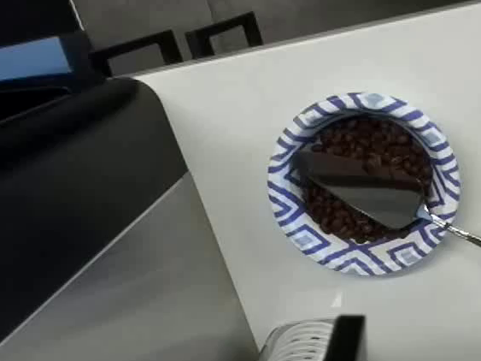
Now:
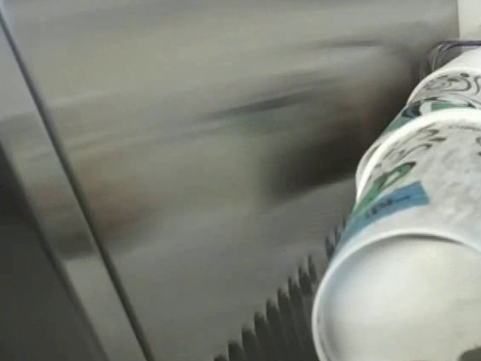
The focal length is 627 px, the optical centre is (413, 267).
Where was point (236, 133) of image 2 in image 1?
out of view
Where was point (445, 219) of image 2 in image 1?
out of view
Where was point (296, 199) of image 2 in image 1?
out of view
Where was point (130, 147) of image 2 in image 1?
out of view
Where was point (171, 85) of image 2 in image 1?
out of view
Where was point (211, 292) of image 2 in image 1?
out of view
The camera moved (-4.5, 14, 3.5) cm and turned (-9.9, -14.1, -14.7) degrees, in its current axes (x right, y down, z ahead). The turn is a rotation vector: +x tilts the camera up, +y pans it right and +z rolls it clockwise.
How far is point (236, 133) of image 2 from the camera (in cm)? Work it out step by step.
In image 1: out of view, so can't triangulate
Depth by eye ~ 30.7 cm
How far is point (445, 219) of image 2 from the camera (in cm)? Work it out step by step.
In image 1: out of view, so can't triangulate
Depth by eye ~ 17.3 cm
